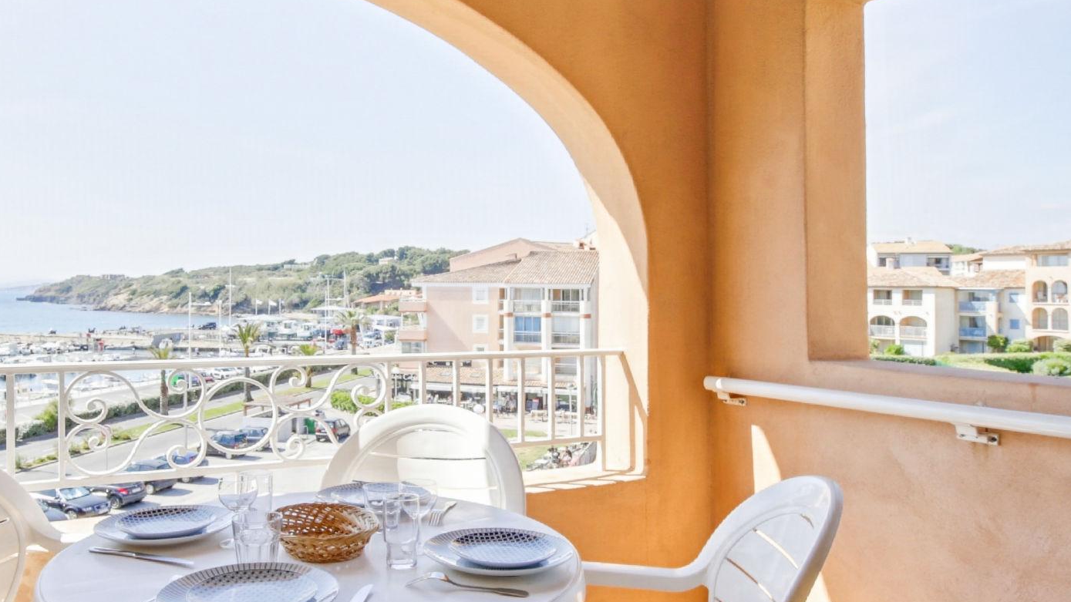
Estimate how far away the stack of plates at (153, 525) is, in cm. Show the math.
Endpoints: (94, 530), (230, 522)
Actual size ≈ 27.7 cm
Apparent size = sqrt((230 - 94)^2 + (530 - 522)^2) = 136 px
Focal length ≈ 790 px
Distance = focal length * actual size / apparent size = 790 * 27.7 / 136 = 160.9 cm
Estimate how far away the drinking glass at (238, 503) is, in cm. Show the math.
Endpoints: (236, 472), (236, 547)
Actual size ≈ 16.4 cm
Apparent size = 547 - 472 = 75 px
Distance = focal length * actual size / apparent size = 790 * 16.4 / 75 = 172.7 cm
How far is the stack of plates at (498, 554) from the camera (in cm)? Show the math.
Endpoints: (423, 550), (572, 550)
Actual size ≈ 27.2 cm
Apparent size = 572 - 423 = 149 px
Distance = focal length * actual size / apparent size = 790 * 27.2 / 149 = 144.2 cm
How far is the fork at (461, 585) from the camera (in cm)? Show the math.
Endpoints: (410, 579), (529, 593)
Actual size ≈ 20.3 cm
Apparent size = sqrt((529 - 410)^2 + (593 - 579)^2) = 120 px
Distance = focal length * actual size / apparent size = 790 * 20.3 / 120 = 133.6 cm
